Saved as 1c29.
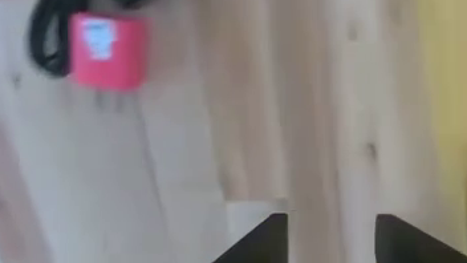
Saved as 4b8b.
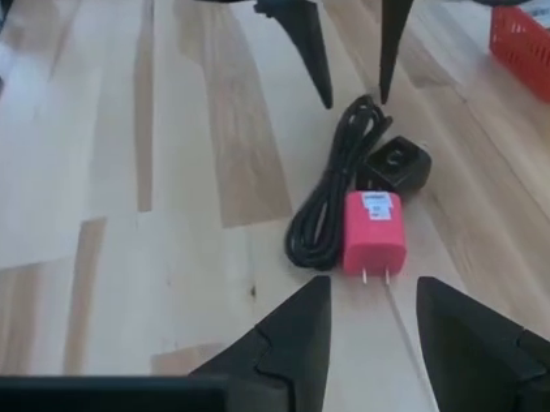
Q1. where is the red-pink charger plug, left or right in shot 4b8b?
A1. right

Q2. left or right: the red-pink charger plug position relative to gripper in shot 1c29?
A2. left

